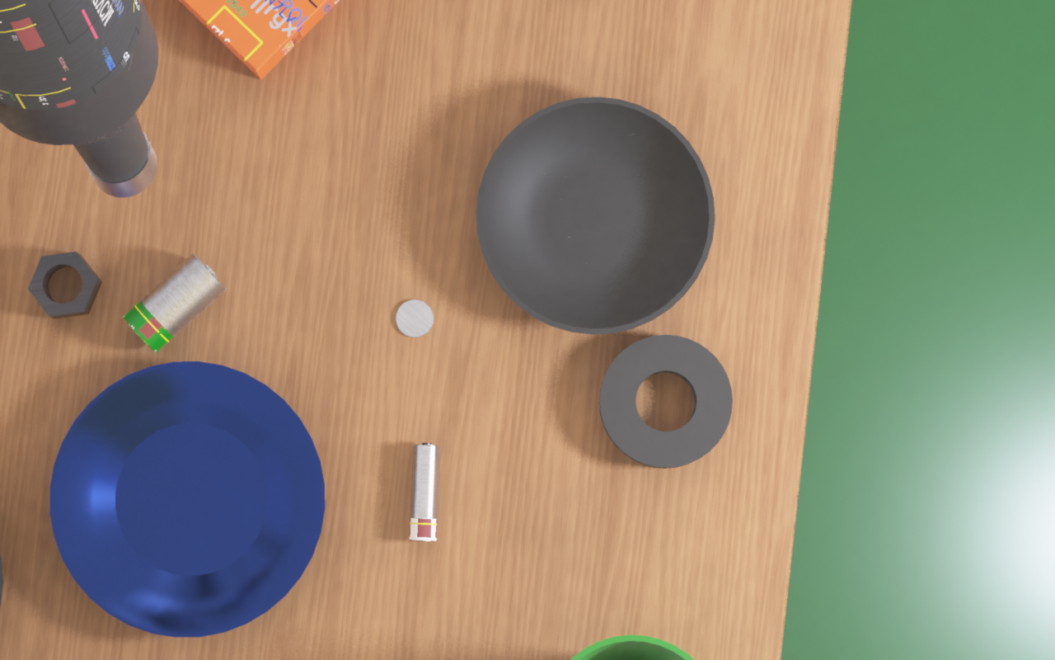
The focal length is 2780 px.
Input: Check whether the distance from the camera to the nut at [45, 275] is below 3.6 meters. Write 1 for yes and 0 for no.
Output: 1
Input: Tell me the distance from the viewpoint to pixel [119, 579]. (Unit: metres)
Output: Approx. 1.5 meters
Input: Tell me the distance between the nut at [45, 275] and the coin at [414, 318]. (Unit: metres)
Output: Approx. 0.2 meters
